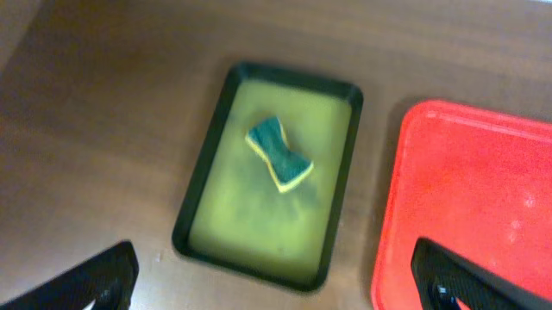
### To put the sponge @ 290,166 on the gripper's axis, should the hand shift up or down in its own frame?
down

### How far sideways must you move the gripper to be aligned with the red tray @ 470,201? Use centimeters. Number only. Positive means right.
+25.1

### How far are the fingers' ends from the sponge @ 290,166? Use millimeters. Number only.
262

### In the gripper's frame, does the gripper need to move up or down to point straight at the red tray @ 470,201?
down

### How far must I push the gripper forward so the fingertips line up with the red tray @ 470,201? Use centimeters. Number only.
22.8

